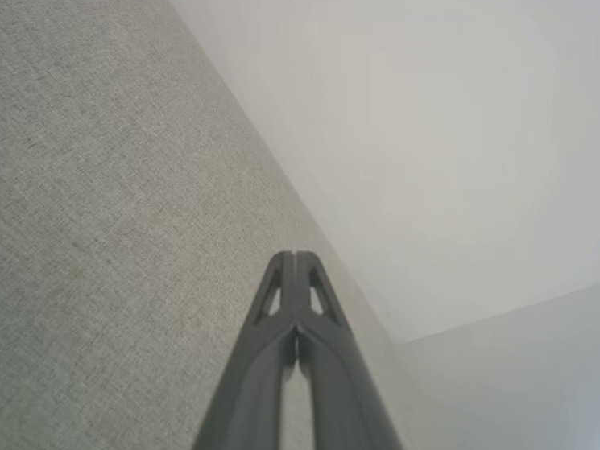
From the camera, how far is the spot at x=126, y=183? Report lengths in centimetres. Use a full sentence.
The distance from the camera to the spot at x=126, y=183 is 21.9 cm.

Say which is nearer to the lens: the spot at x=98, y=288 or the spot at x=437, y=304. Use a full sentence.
Measured from the camera, the closer of the spot at x=98, y=288 and the spot at x=437, y=304 is the spot at x=98, y=288.

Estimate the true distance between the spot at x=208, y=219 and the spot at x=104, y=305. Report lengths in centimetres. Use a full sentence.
Measured in 3D, the distance from the spot at x=208, y=219 to the spot at x=104, y=305 is 10.0 cm.

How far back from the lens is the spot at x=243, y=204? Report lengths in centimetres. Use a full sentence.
As far as I can tell, the spot at x=243, y=204 is 31.7 cm from the camera.

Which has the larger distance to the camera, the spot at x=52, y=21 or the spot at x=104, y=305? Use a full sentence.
For the spot at x=52, y=21 versus the spot at x=104, y=305, the deeper object is the spot at x=52, y=21.

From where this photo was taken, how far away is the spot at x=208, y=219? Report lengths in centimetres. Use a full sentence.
From the viewpoint of this photo, the spot at x=208, y=219 is 26.9 cm away.

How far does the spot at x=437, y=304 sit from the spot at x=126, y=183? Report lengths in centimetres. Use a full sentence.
The distance separating the spot at x=126, y=183 and the spot at x=437, y=304 is roughly 73.0 cm.

